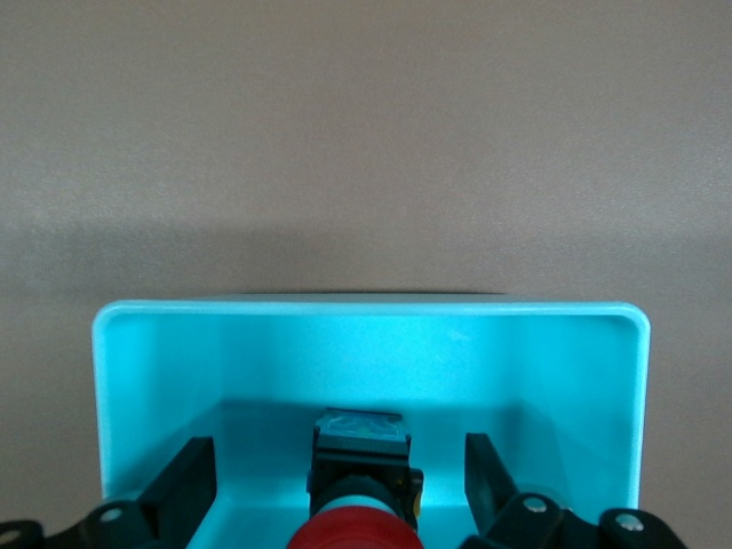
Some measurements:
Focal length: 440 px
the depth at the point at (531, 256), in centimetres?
18 cm

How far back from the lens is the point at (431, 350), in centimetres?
19 cm

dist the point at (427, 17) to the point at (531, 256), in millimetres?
105 mm

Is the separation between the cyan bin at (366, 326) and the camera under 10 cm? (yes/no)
no

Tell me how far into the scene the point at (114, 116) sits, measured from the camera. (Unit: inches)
7 in

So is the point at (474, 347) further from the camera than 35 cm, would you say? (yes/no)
no

